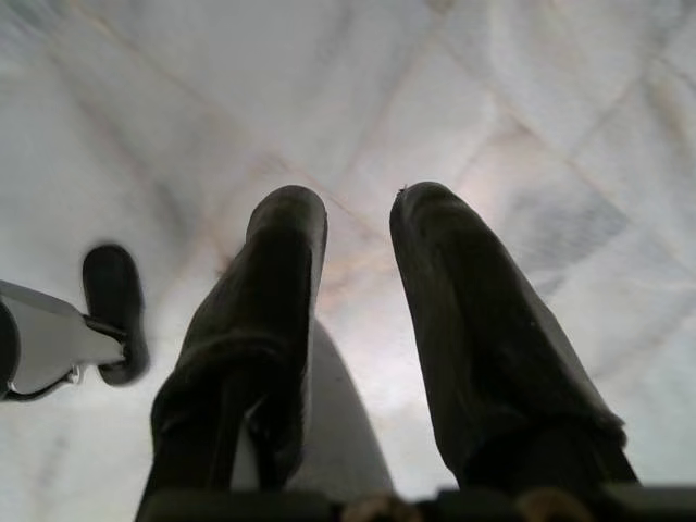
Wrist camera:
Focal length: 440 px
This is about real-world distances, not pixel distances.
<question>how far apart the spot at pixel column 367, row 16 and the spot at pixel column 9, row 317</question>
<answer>Just about 51.9 cm.</answer>
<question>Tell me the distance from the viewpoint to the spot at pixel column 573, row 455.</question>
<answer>Close to 6.5 cm.</answer>
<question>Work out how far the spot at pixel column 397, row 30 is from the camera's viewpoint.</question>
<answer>I'd estimate 57.8 cm.</answer>
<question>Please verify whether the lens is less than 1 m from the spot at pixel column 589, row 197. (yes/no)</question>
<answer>yes</answer>
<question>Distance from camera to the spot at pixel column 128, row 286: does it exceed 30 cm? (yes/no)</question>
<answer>yes</answer>
